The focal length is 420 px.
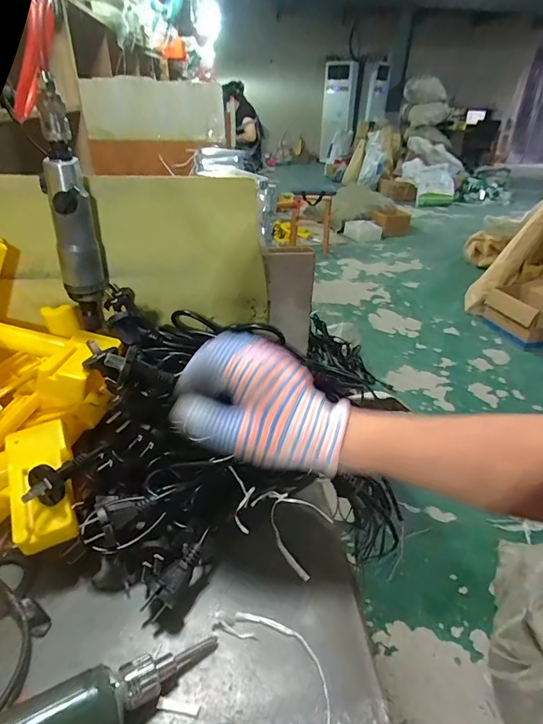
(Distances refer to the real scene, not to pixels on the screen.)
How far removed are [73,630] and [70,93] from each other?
1.68 m

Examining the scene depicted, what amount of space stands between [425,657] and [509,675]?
19.4 centimetres

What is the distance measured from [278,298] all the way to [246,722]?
411mm

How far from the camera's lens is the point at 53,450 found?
0.36 m

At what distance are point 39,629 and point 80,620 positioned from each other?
0.090ft

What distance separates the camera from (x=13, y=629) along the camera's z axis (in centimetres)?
30.5

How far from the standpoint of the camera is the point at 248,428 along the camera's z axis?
0.30 meters

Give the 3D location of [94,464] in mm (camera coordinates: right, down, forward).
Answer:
(-171, 99, 400)

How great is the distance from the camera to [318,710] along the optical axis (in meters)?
0.27

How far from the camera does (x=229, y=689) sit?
0.912ft

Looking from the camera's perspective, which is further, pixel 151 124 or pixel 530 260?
pixel 530 260

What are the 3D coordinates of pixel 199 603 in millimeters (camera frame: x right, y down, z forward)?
(-57, 190, 325)

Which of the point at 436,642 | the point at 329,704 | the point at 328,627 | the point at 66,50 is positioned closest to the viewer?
the point at 329,704

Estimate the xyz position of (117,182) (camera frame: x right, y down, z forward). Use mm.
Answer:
(-162, -190, 441)

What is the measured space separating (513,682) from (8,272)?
1.15m

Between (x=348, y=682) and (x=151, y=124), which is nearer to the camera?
(x=348, y=682)

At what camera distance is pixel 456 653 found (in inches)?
39.91

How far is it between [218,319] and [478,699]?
3.436 ft

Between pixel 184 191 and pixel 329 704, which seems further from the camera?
pixel 184 191

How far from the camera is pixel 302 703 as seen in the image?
0.27m

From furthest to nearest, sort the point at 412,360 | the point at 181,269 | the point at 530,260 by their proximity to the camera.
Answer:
the point at 530,260 > the point at 412,360 > the point at 181,269

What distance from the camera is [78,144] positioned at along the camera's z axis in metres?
1.52

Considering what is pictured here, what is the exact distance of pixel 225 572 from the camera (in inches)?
13.76
